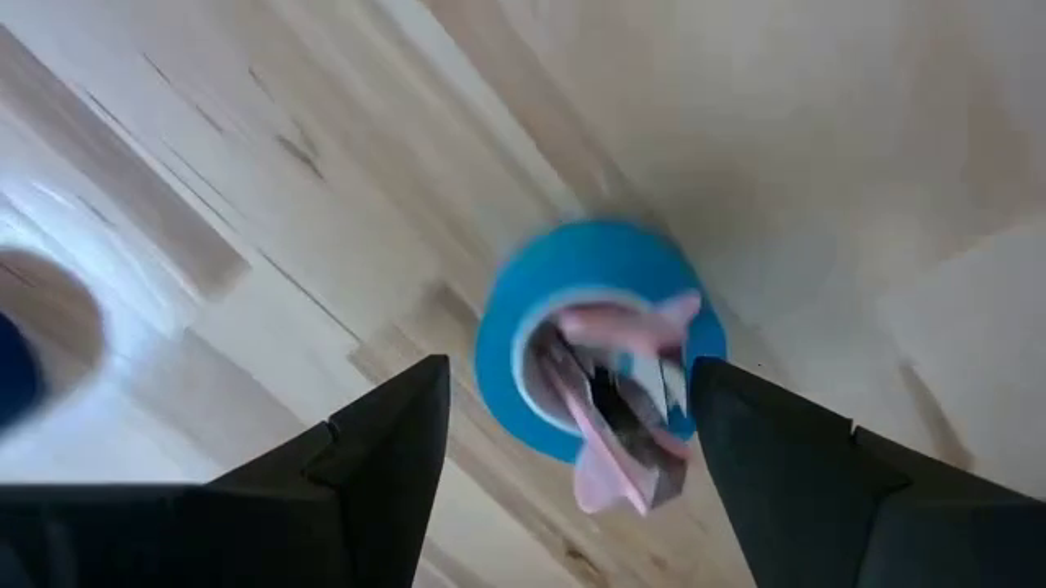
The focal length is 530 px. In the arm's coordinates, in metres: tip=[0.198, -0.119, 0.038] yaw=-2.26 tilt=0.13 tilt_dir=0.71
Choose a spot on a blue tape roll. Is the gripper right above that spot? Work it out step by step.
Blue tape roll: at (597, 255)
Going straight down, the gripper lands at: (579, 349)
Error right in the image ≈ 0.003 m
Error up in the image ≈ 0.021 m
Image right, in the arm's axes = (cos(yaw), sin(yaw)) = (cos(-2.26), sin(-2.26)) = (-0.636, -0.772)
Image up, in the arm's axes = (-sin(yaw), cos(yaw)) = (0.772, -0.636)
Move = error right × image right + error up × image up = 0.003 × (-0.636, -0.772) + 0.021 × (0.772, -0.636) = (0.014, -0.016) m
Goal = tip + move = (0.198, -0.119) + (0.014, -0.016) = (0.212, -0.135) m
Distance to move = √(0.014² + (-0.016)²) = 0.021 m
Lined up (within 0.02 m)? 0.021 ≥ 0.02, so no
